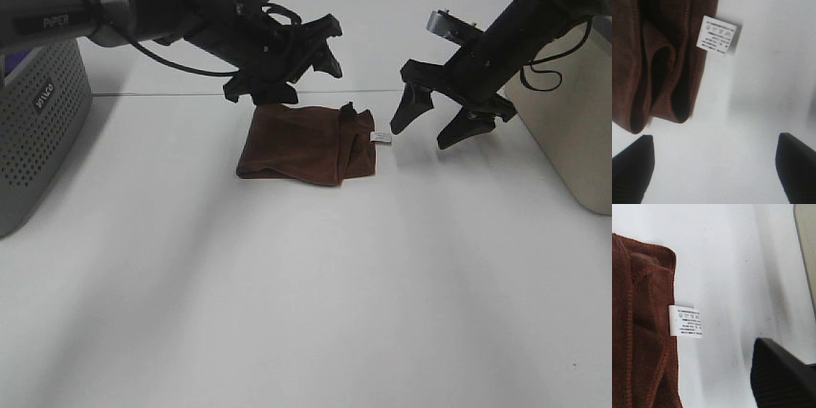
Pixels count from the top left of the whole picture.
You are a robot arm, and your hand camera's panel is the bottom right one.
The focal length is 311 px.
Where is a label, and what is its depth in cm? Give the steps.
Pixel: (686, 321)
Edge pixels: (685, 307), (685, 336)
Size in pixels = 336 − 307 = 29 px
Physical size ≈ 2.4 cm
Depth = focal length × physical size ÷ size in pixels = 311 × 2.4 ÷ 29 = 25.7 cm
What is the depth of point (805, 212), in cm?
41.1
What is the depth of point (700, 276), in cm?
29.8
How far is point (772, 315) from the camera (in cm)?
35.3
